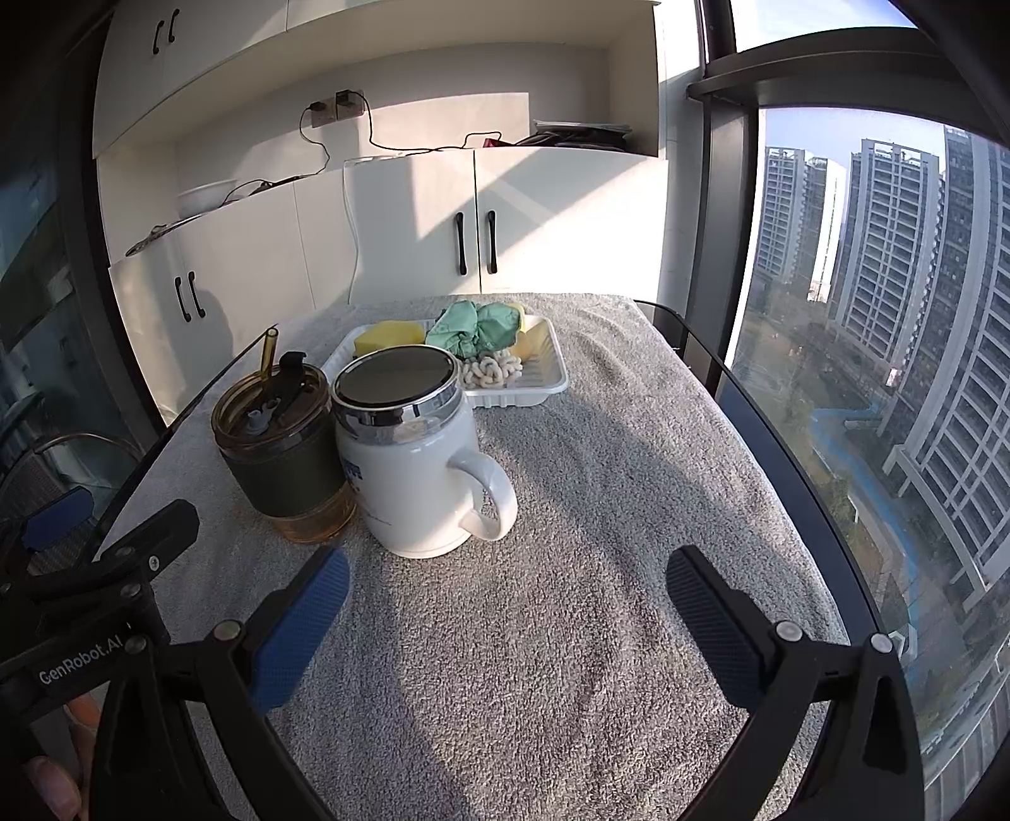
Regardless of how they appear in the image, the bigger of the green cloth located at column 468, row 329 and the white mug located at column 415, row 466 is the white mug.
